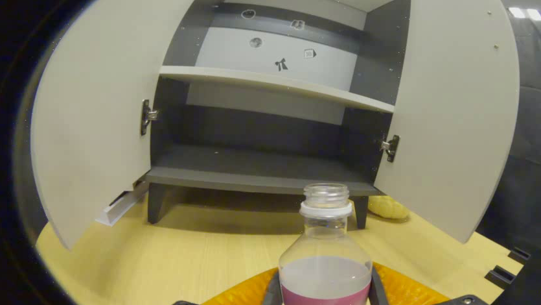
deeper of the cabinet at 266,121 and the point at 455,106: The cabinet at 266,121.
depth to the point at 320,212: 10.9 cm.
nearer to lens (the point at 385,12 / the point at 422,23): The point at 422,23.
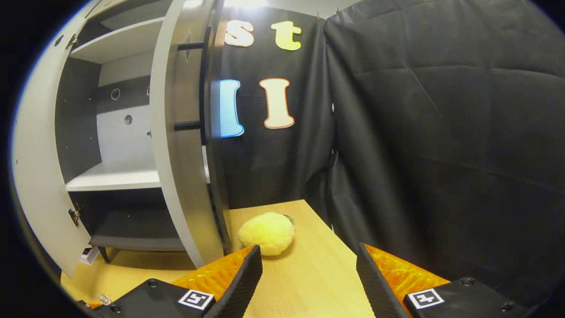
deeper of the point at 217,297 and the table at 295,303: The table at 295,303.
depth to the point at 328,307: 38.1 cm.
nearer to lens (the point at 297,210 / the point at 339,310): The point at 339,310.
